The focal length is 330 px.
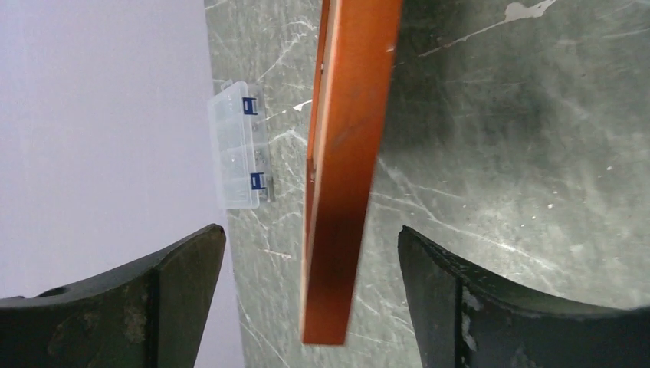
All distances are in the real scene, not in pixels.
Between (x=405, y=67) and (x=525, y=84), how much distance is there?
0.385 feet

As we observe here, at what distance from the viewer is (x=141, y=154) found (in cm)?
60.3

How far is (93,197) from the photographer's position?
551 mm

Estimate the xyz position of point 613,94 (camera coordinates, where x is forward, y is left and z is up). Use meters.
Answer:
(0.218, -0.193, 0.061)

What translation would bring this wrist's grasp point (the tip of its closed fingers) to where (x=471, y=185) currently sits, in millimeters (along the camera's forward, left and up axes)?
(147, -138, 18)

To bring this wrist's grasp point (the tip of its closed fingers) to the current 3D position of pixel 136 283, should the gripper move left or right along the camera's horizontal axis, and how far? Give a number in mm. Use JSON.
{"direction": "left", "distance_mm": 38}

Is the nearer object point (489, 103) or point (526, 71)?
point (526, 71)

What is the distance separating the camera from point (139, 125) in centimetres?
60.3

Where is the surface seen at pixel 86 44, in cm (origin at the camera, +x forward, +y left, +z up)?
(55.6, 40.4, 24.0)

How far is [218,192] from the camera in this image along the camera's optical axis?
0.620m

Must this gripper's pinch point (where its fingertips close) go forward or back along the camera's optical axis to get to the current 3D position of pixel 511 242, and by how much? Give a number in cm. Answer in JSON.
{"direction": "forward", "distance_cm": 12.5}

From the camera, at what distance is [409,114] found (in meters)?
0.339

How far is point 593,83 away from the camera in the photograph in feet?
0.740

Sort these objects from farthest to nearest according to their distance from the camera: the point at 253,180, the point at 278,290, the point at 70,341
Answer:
the point at 278,290 > the point at 253,180 > the point at 70,341

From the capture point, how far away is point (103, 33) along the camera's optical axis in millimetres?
572

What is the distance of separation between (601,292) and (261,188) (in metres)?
0.421

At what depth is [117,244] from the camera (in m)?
0.570

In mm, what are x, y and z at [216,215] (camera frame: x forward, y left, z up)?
(688, 224, -60)

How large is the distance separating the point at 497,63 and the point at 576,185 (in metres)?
0.113

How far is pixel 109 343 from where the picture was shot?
0.066 meters

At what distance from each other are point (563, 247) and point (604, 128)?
0.089 meters

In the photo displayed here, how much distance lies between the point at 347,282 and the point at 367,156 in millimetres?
54

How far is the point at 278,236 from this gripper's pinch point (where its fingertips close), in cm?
41.1

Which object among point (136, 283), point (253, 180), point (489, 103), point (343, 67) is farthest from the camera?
point (253, 180)

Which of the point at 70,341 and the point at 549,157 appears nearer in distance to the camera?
the point at 70,341

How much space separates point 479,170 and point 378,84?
0.219m
